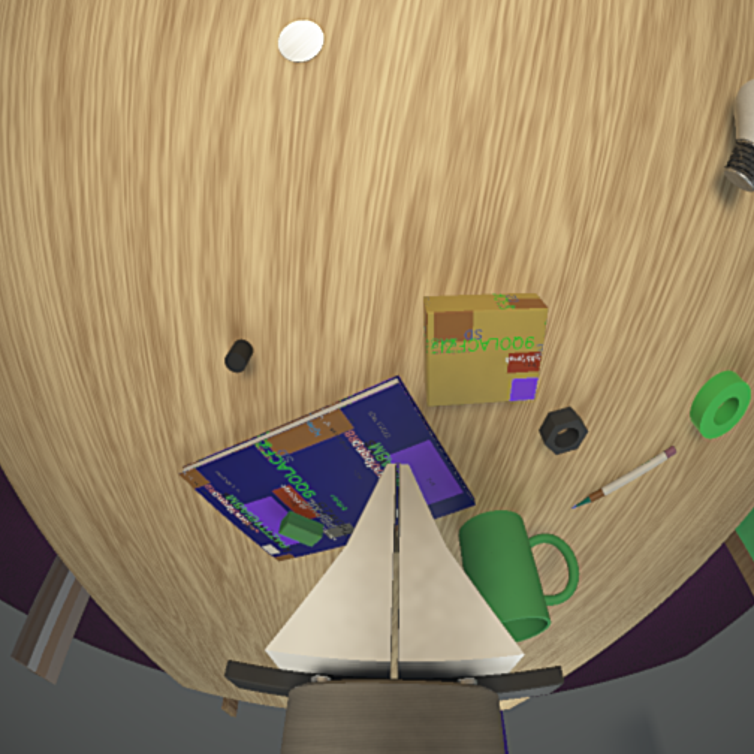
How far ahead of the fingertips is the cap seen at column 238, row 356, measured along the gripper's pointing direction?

9.6cm

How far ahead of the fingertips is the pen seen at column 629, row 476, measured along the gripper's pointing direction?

12.0cm

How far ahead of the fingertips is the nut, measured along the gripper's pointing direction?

11.6cm

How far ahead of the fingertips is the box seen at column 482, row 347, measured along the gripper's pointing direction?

9.5cm

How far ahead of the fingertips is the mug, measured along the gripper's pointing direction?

5.5cm

